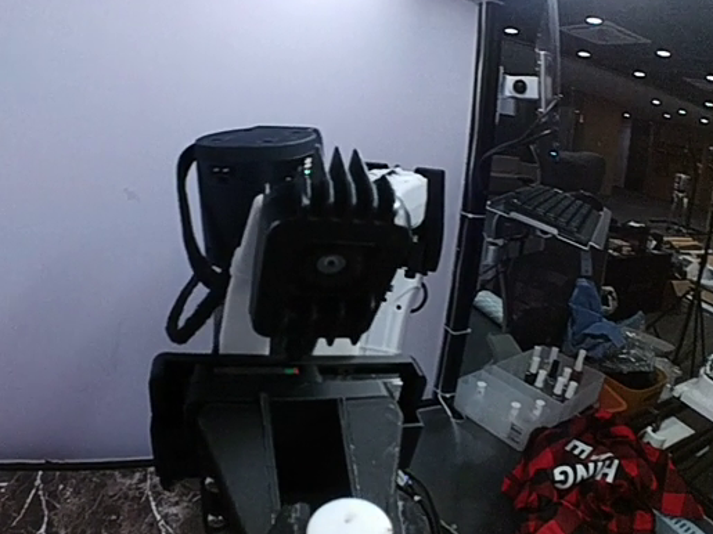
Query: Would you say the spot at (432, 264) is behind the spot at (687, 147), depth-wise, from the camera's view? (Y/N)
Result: N
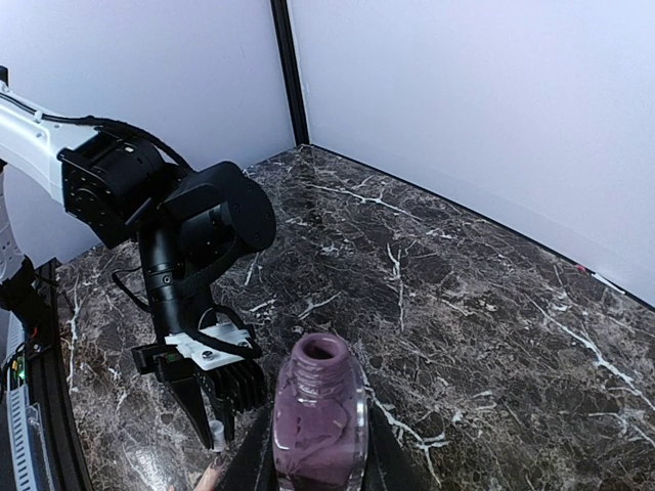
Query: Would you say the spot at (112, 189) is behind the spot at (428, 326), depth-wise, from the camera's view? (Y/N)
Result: N
